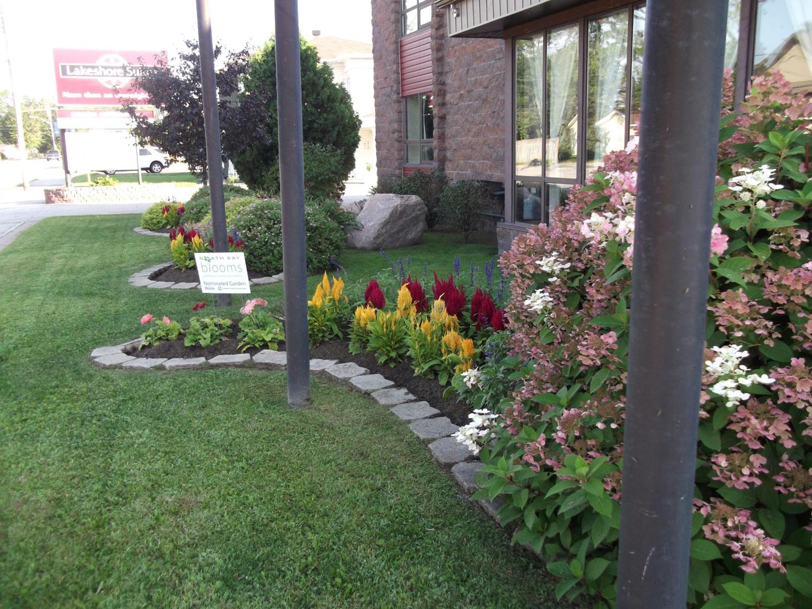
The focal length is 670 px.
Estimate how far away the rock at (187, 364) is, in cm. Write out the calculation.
Edge pixels: (162, 365), (206, 361)
Actual size ≈ 33.1 cm
Size in pixels = √((206 - 162)² + (365 - 361)²) = 44 px
Depth = focal length × actual size / size in pixels = 670 × 33.1 / 44 = 504.0 cm
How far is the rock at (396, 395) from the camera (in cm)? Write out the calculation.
Edge pixels: (370, 393), (416, 398)
Actual size ≈ 29.6 cm
Size in pixels = √((416 - 370)² + (398 - 393)²) = 46 px
Depth = focal length × actual size / size in pixels = 670 × 29.6 / 46 = 431.1 cm
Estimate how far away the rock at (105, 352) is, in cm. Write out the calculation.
Edge pixels: (90, 353), (121, 348)
Actual size ≈ 25.0 cm
Size in pixels = √((121 - 90)² + (353 - 348)²) = 31 px
Depth = focal length × actual size / size in pixels = 670 × 25.0 / 31 = 540.3 cm
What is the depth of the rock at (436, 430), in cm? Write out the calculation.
Edge pixels: (414, 433), (459, 427)
Actual size ≈ 25.2 cm
Size in pixels = √((459 - 414)² + (433 - 427)²) = 45 px
Depth = focal length × actual size / size in pixels = 670 × 25.2 / 45 = 375.2 cm
